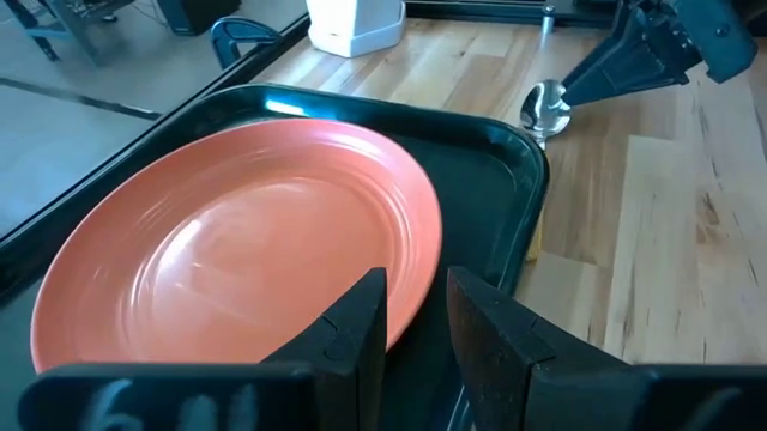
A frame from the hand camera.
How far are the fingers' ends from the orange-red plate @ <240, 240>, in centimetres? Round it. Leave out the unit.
21
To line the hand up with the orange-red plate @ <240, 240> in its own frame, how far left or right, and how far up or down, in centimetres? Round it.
left 12; down 6
